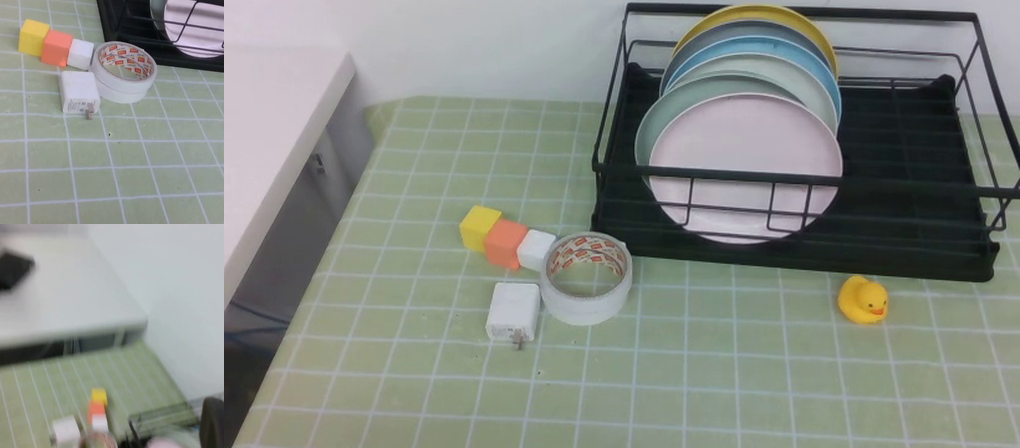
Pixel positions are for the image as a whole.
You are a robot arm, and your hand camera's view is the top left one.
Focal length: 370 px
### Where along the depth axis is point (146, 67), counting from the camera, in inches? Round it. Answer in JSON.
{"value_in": 21}

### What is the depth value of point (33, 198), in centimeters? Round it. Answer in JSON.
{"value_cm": 37}

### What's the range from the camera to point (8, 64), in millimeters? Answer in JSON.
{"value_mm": 503}

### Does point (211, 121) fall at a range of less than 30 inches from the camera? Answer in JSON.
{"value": true}

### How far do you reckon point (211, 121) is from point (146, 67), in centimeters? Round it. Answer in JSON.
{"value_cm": 12}

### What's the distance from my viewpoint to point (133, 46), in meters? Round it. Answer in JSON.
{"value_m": 0.54}

